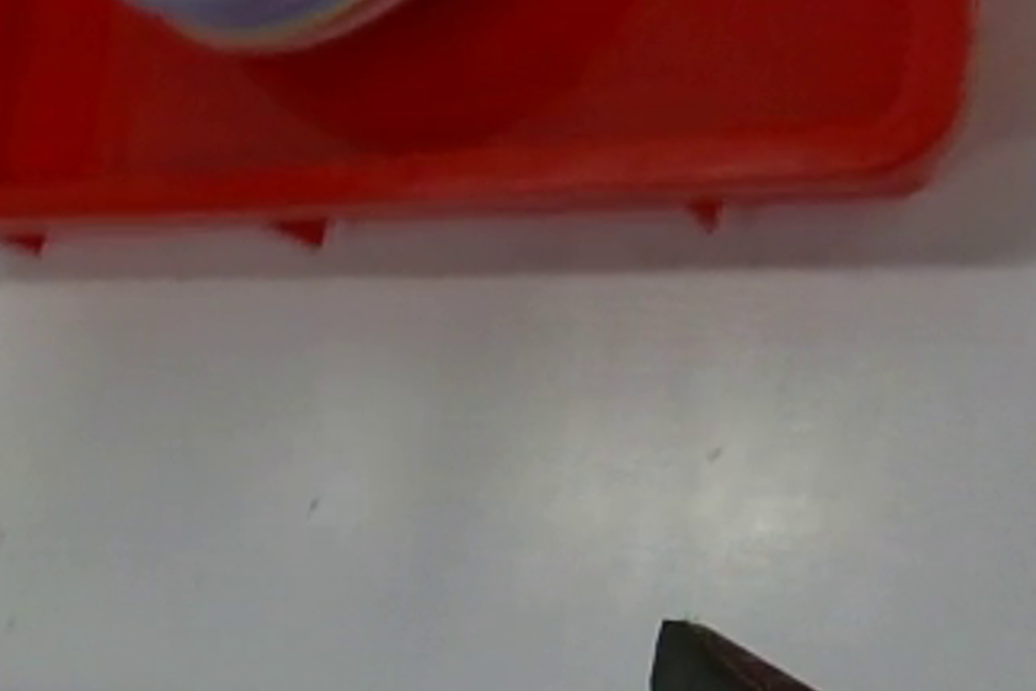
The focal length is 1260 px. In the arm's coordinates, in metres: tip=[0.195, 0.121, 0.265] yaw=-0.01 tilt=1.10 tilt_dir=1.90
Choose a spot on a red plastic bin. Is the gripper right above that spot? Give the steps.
Red plastic bin: pixel (711, 4)
Where the gripper would land: (824, 651)
Gap right in the picture ≈ -0.023 m
Gap up in the picture ≈ 0.201 m
Picture right, in the arm's axes = (cos(yaw), sin(yaw)) = (cos(-0.01), sin(-0.01)) = (1.000, -0.010)
Picture up, in the arm's axes = (-sin(yaw), cos(yaw)) = (0.010, 1.000)
Move = gap right · picture right + gap up · picture up = -0.023 · (1.000, -0.010) + 0.201 · (0.010, 1.000) = (-0.021, 0.201) m
Goal = tip + move = (0.195, 0.121) + (-0.021, 0.201) = (0.174, 0.322) m
Length of the move = √((-0.021)² + 0.201²) = 0.202 m
Lined up (within 0.02 m)? 0.202 ≥ 0.02, so no
